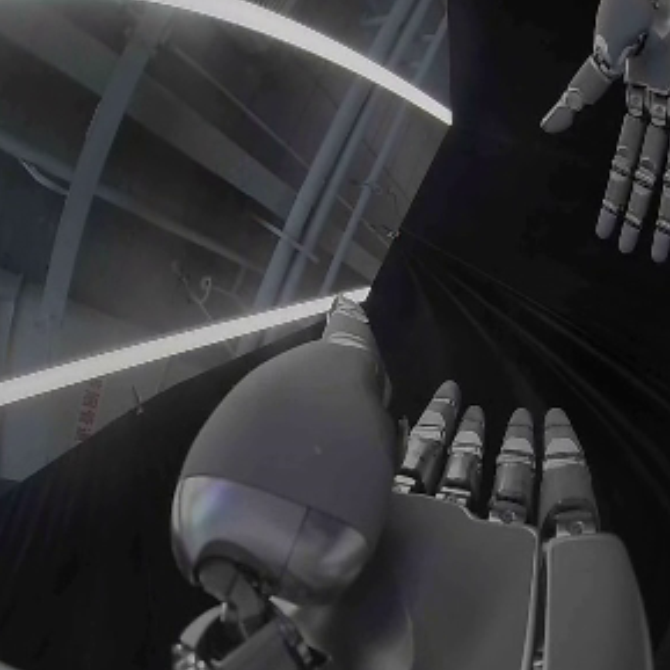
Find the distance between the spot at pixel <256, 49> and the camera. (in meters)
1.94 m from the camera.

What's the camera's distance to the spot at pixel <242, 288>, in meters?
It's roughly 2.60 m from the lens.

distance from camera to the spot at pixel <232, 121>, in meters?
Approximately 2.07 m.

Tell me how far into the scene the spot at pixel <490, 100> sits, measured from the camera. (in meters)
The camera is 1.28 m from the spot at pixel <490, 100>.

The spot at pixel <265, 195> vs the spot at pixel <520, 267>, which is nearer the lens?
The spot at pixel <520, 267> is nearer the lens.

